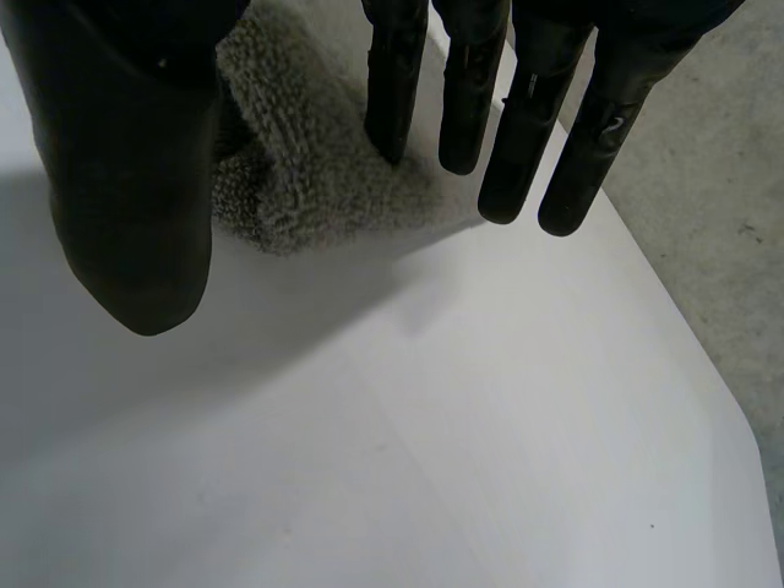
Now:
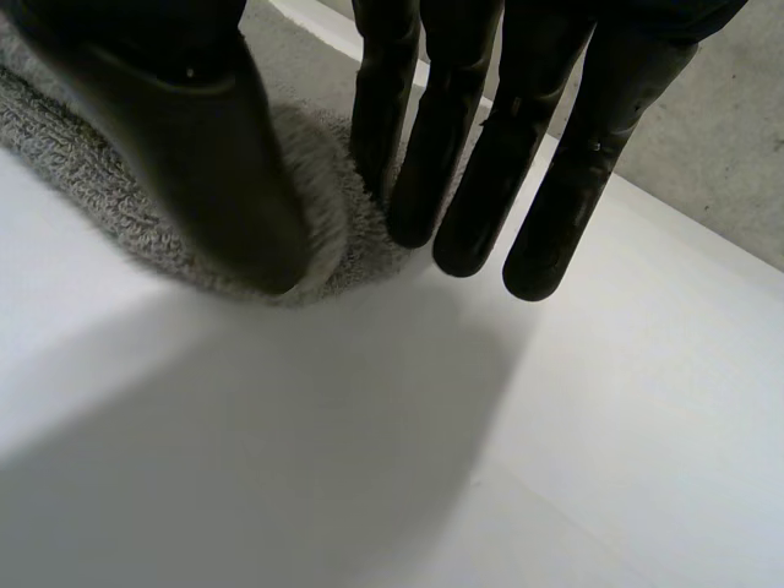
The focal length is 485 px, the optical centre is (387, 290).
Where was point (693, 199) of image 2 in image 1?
[657, 243]
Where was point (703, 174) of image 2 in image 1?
[674, 226]
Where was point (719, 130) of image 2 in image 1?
[705, 194]
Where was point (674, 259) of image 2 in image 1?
[609, 297]
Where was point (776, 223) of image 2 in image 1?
[708, 291]
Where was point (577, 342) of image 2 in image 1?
[494, 354]
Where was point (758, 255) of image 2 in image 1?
[682, 311]
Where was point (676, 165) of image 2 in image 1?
[657, 209]
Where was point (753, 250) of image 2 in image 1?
[681, 306]
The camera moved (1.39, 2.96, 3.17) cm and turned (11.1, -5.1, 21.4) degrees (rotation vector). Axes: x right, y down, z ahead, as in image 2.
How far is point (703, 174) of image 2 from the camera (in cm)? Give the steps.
In image 1: (674, 226)
Lens distortion: small
Without the rotation = (674, 226) rotated by (-11.1, 5.1, -21.4) degrees = (698, 206)
Shift in y = 206 - 174 = 32 px
Pixels from centre = 206 - 290 = -84 px
Depth = (focal length * move down - pixels from centre * move ahead) / shift = (485 * 2.96 - (-84) * 3.17) / 32 = (1435.6 - (-266.28)) / 32 = 1701.88 / 32 = 53.2 cm
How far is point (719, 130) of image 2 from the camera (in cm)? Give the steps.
In image 1: (705, 194)
Lens distortion: small
Without the rotation = (705, 194) rotated by (-11.1, 5.1, -21.4) degrees = (712, 166)
Shift in y = 166 - 130 = 36 px
Pixels from centre = 166 - 290 = -124 px
Depth = (focal length * move down - pixels from centre * move ahead) / shift = (485 * 2.96 - (-124) * 3.17) / 36 = (1435.6 - (-393.08)) / 36 = 1828.68 / 36 = 50.8 cm
